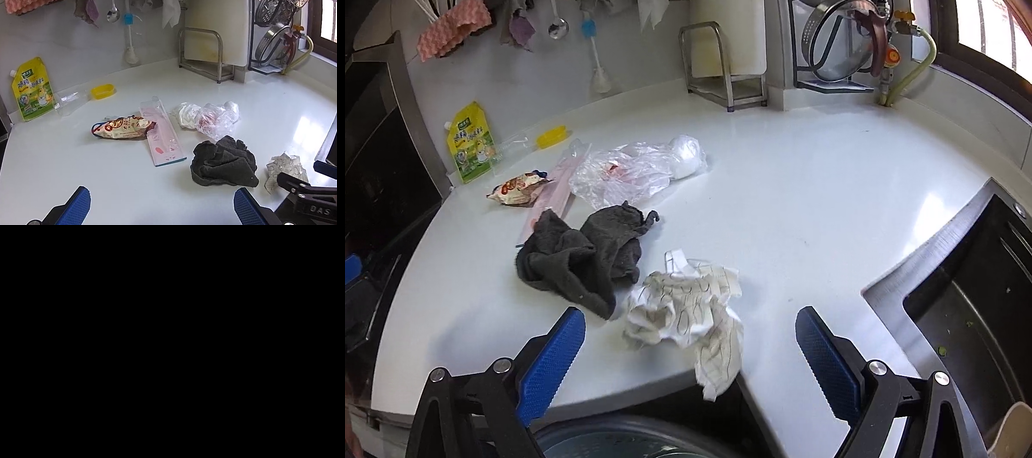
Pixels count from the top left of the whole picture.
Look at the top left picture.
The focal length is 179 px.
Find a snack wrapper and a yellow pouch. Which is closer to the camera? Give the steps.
Snack wrapper: at (122, 128), depth ≈ 34.3 cm
Yellow pouch: at (32, 89), depth ≈ 42.9 cm
Comparison: 34.3 < 42.9
Closer: snack wrapper
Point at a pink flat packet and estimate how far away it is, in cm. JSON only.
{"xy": [162, 132], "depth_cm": 34.2}
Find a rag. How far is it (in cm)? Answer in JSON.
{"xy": [224, 162], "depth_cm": 24.9}
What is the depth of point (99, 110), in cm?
44.9
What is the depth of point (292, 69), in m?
0.602
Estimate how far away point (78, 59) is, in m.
0.488
